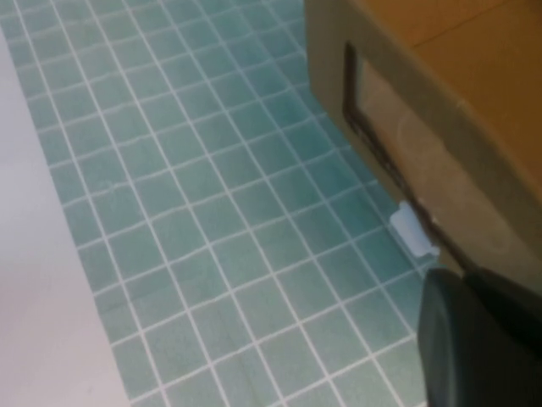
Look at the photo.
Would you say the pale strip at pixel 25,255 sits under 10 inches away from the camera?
no
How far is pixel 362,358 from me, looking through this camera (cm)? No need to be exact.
around 41 centimeters
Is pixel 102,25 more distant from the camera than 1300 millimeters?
no
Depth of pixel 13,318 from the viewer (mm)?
around 412 millimeters
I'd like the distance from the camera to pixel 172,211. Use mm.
around 469 millimeters
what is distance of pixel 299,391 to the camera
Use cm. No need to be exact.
around 39 centimeters
